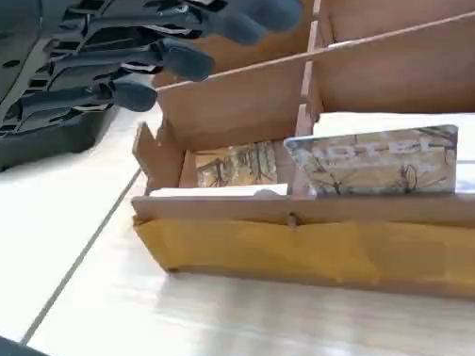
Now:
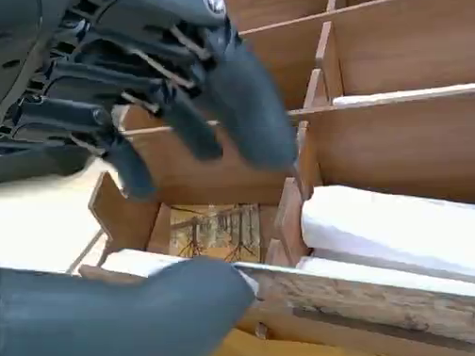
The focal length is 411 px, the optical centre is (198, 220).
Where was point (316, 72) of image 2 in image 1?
[314, 23]
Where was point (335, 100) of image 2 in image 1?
[330, 46]
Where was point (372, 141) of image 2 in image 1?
[363, 72]
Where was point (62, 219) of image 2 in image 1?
[83, 189]
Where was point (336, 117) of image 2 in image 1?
[335, 55]
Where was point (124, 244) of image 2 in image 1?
[161, 184]
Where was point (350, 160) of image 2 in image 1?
[346, 90]
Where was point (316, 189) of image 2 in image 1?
[321, 115]
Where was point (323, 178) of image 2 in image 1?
[325, 108]
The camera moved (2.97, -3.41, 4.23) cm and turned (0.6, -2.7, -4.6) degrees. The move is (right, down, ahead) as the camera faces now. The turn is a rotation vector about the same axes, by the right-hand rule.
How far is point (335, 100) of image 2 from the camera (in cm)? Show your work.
In image 1: (330, 46)
Lens distortion: small
Corrected for the turn = (330, 46) rotated by (-0.6, 2.7, 4.6) degrees = (365, 60)
Shift in y = 60 - 100 = -40 px
Pixels from centre = 60 - 220 = -160 px
Depth = (focal length * move down - pixels from centre * move ahead) / shift = (411 * (-3.41) - (-160) * 4.23) / (-40) = (-1401.51 - (-676.8)) / (-40) = -724.71 / (-40) = 18.1 cm
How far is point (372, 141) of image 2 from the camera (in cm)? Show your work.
In image 1: (363, 72)
Lens distortion: small
Corrected for the turn = (363, 72) rotated by (-0.6, 2.7, 4.6) degrees = (397, 88)
Shift in y = 88 - 141 = -53 px
Pixels from centre = 88 - 220 = -132 px
Depth = (focal length * move down - pixels from centre * move ahead) / shift = (411 * (-3.41) - (-132) * 4.23) / (-53) = (-1401.51 - (-558.36)) / (-53) = -843.15 / (-53) = 15.9 cm
